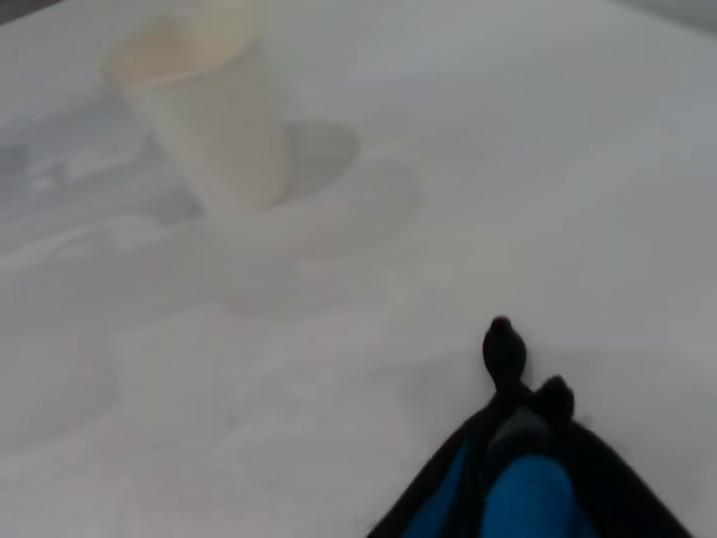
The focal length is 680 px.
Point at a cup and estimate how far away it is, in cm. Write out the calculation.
Pixel: (207, 112)
Edge pixels: (147, 123), (274, 92)
Apparent size = sqrt((274 - 147)**2 + (123 - 92)**2) = 131 px
Actual size ~ 5.9 cm
Depth = focal length * actual size / apparent size = 680 * 5.9 / 131 = 30.6 cm
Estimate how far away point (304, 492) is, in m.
0.241
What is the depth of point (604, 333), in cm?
27.0
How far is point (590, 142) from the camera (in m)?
0.353
